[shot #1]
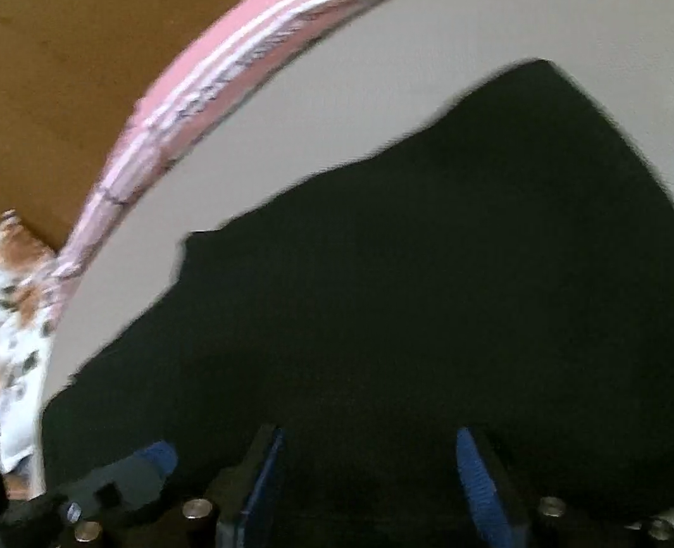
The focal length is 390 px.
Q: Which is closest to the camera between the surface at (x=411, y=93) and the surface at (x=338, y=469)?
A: surface at (x=338, y=469)
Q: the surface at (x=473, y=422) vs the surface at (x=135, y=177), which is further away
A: surface at (x=135, y=177)
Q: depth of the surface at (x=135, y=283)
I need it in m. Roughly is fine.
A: 0.42
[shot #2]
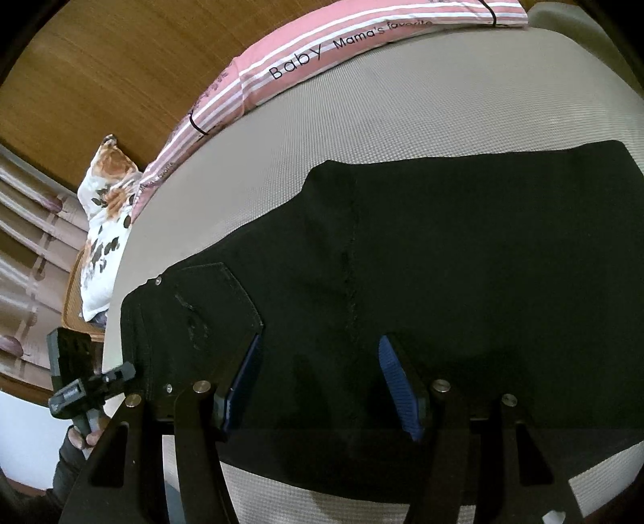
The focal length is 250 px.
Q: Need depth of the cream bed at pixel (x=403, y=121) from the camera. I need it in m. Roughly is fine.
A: 0.19
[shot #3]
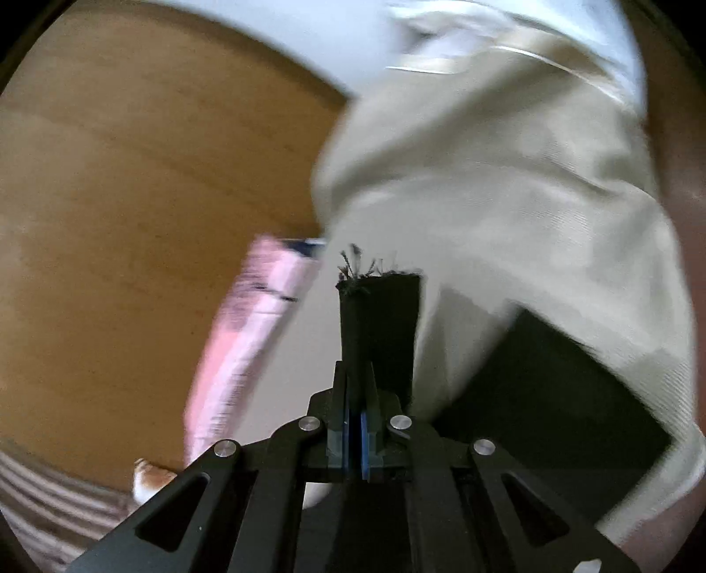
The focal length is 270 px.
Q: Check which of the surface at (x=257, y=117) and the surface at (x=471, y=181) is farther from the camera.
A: surface at (x=257, y=117)
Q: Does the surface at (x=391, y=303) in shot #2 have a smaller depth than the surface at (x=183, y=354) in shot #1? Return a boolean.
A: True
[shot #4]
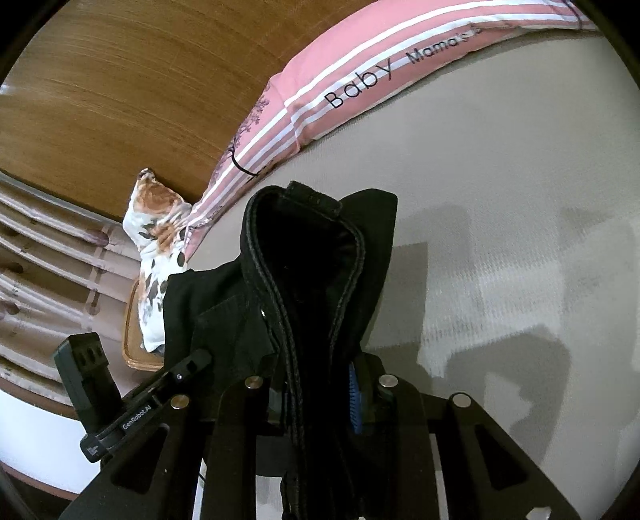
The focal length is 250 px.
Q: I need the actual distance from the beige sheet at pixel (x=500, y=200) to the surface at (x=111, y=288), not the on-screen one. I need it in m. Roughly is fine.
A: 1.27
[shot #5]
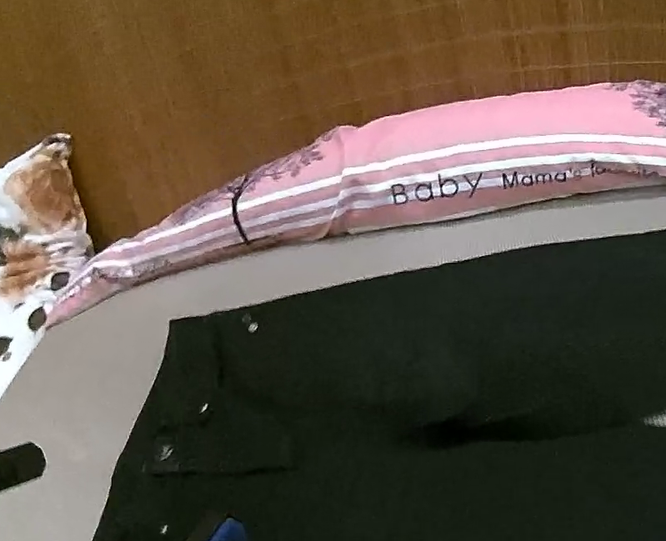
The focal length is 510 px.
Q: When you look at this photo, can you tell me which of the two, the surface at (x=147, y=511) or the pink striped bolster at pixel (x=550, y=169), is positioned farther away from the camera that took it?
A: pink striped bolster at pixel (x=550, y=169)
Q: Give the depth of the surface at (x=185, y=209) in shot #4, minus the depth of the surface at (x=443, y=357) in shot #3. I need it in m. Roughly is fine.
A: 0.47
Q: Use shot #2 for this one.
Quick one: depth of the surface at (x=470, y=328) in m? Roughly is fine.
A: 0.11
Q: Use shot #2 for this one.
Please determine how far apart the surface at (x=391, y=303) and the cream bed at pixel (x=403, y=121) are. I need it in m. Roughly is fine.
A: 0.17
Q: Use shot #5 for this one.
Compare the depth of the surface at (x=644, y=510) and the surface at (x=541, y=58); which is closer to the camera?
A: surface at (x=644, y=510)
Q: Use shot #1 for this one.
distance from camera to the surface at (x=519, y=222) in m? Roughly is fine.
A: 0.14
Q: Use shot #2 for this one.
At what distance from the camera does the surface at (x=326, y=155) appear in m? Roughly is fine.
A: 0.22
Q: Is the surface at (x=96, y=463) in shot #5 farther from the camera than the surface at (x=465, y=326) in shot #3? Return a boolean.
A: True
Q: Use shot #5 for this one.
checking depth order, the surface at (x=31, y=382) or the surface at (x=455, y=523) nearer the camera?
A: surface at (x=455, y=523)
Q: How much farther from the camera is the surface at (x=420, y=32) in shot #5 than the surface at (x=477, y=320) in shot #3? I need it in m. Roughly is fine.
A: 0.39
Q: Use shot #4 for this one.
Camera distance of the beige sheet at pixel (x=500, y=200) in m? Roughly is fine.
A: 0.13
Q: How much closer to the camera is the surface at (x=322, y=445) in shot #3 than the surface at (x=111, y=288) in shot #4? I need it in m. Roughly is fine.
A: 0.75
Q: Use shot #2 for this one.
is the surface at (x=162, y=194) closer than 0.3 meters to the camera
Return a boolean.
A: False
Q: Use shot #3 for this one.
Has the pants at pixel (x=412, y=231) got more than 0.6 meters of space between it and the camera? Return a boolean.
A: False
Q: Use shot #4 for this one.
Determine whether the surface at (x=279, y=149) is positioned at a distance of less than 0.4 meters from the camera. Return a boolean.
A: True
